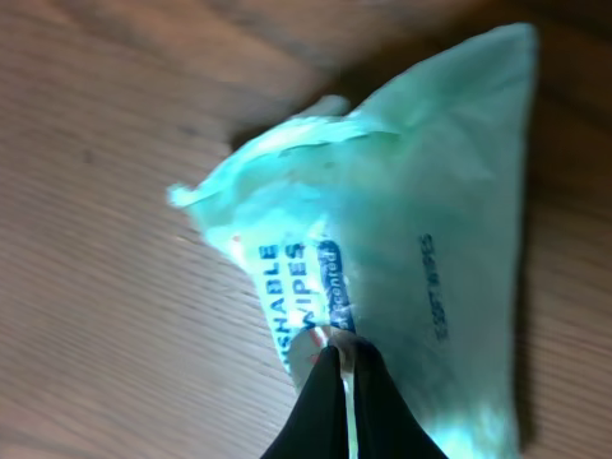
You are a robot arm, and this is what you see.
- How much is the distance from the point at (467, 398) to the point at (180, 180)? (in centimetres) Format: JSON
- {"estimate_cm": 10.3}
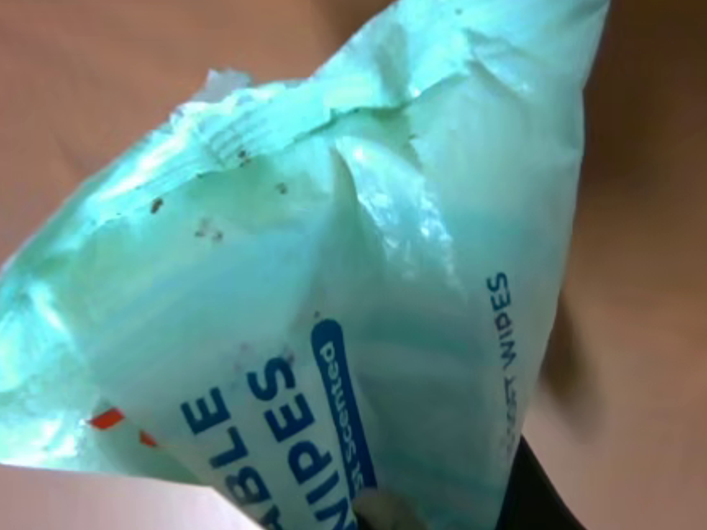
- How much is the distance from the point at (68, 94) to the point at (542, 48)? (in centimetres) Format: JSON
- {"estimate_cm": 12.1}
